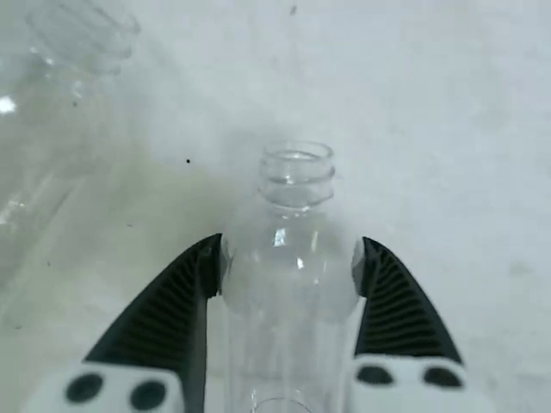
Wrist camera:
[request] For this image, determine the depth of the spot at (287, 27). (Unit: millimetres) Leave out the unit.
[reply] 103
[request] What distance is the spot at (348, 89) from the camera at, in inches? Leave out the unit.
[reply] 4.3
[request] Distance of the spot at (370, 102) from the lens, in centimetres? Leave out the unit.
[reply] 11.0
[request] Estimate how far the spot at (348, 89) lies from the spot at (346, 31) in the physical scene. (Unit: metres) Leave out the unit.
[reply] 0.015
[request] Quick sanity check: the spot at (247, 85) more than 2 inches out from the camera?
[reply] Yes
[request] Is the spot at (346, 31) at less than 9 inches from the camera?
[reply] Yes
